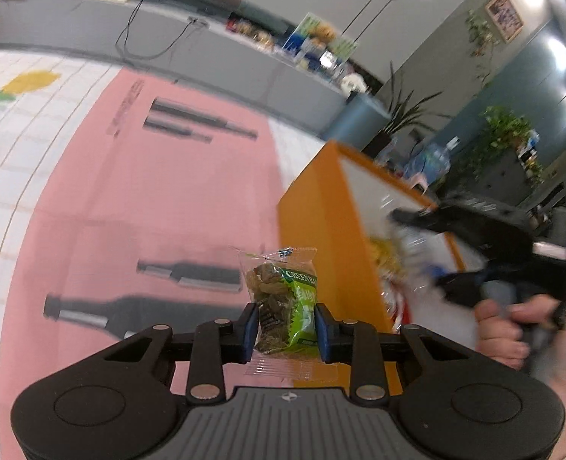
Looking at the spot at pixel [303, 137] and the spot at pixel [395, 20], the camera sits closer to the spot at pixel [303, 137].
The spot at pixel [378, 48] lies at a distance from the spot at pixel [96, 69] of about 5.5 feet.
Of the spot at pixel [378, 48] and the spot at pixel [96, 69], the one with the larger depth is the spot at pixel [378, 48].
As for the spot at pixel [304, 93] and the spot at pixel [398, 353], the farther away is the spot at pixel [304, 93].
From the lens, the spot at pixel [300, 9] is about 4.0 feet away.
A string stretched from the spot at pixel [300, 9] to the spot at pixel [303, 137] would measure 4.1 feet.
